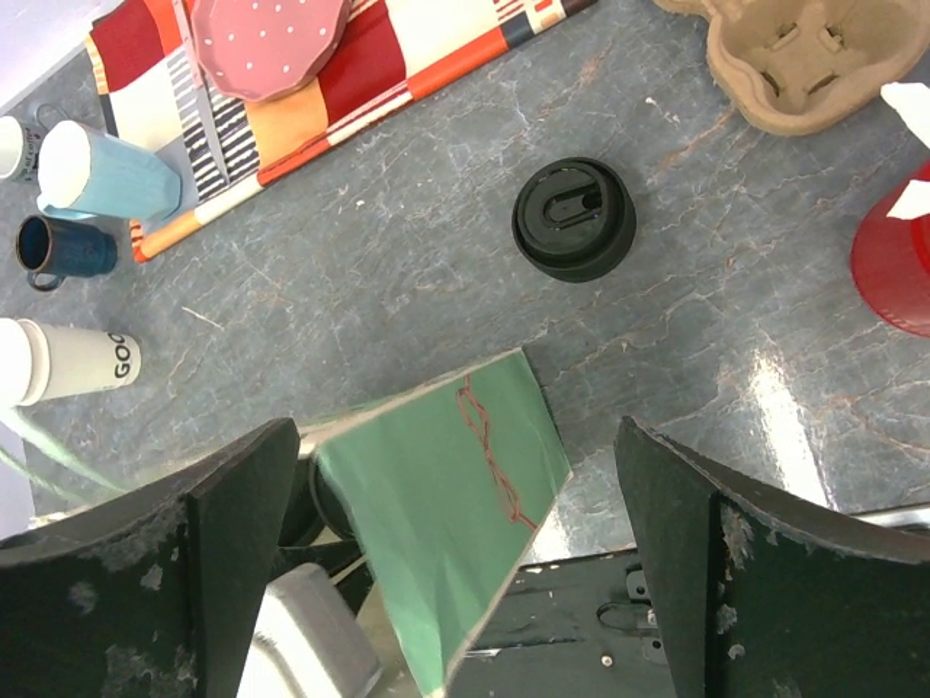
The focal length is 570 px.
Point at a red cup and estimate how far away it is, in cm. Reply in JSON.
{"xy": [890, 261], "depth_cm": 30.7}
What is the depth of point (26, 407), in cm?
76.0
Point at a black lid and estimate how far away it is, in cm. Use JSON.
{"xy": [573, 210], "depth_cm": 41.4}
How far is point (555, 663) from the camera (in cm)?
45.6
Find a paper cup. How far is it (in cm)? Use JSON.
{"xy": [60, 362], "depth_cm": 57.0}
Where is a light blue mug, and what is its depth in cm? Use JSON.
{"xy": [95, 173], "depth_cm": 53.0}
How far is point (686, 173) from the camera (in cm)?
41.9
